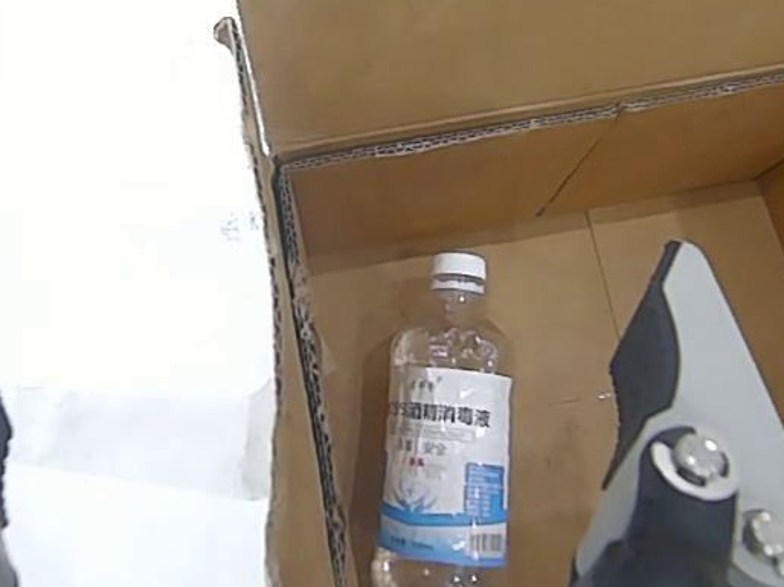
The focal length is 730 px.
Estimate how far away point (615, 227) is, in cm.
44.8
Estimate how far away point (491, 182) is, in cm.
37.5
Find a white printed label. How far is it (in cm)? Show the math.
Pixel: (447, 465)
Opposite edges: (441, 561), (455, 369)
Apparent span = √((455 − 441)² + (561 − 369)²) = 193 px
Real span ≈ 9.0 cm
Depth = focal length × real span ÷ apparent span = 730 × 9.0 ÷ 193 = 34.0 cm
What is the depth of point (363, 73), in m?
0.286
